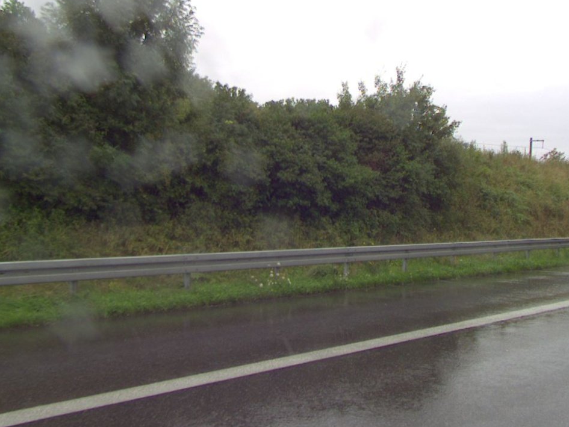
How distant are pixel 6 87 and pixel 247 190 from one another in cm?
603

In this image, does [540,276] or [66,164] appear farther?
[540,276]

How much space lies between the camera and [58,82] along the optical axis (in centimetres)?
1267

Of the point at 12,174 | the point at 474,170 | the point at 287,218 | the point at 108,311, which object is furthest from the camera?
the point at 474,170

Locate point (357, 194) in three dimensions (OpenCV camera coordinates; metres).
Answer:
(2.16, -0.54, 17.82)

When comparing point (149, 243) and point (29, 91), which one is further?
point (149, 243)

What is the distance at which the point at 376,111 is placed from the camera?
66.1 ft

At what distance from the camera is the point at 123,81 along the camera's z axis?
12.5 m

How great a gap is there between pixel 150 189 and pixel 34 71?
3.70 meters

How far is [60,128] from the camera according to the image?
1298 centimetres

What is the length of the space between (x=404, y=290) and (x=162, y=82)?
292 inches

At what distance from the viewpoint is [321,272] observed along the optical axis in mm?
12399

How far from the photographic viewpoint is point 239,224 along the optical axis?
1548 centimetres

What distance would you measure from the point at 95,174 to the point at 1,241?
113 inches

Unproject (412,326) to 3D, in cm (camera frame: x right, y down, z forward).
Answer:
(410, 346, 1923)

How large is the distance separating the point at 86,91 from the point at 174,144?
241cm

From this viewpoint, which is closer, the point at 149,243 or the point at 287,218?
the point at 149,243

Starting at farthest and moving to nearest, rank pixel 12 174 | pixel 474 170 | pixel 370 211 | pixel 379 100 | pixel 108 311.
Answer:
pixel 474 170
pixel 379 100
pixel 370 211
pixel 12 174
pixel 108 311

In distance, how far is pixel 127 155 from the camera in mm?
13188

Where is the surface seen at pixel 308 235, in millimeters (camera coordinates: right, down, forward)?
(665, 585, 16526)

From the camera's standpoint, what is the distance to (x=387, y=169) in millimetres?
19721

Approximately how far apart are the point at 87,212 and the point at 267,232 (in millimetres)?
4643

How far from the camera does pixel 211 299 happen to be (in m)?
9.79
